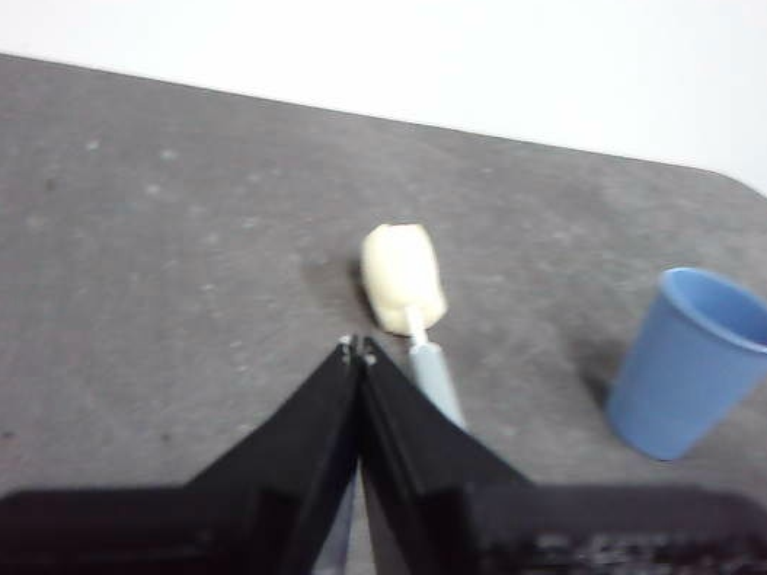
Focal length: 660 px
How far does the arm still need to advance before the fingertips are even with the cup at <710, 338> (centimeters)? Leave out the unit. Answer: 22.4
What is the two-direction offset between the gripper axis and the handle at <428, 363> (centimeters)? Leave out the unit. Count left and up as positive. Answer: (-4.5, -15.5)
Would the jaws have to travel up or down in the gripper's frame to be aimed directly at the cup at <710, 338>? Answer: down
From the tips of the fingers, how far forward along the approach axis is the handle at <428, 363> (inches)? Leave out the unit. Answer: 9.6
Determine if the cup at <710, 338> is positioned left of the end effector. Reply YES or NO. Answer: NO
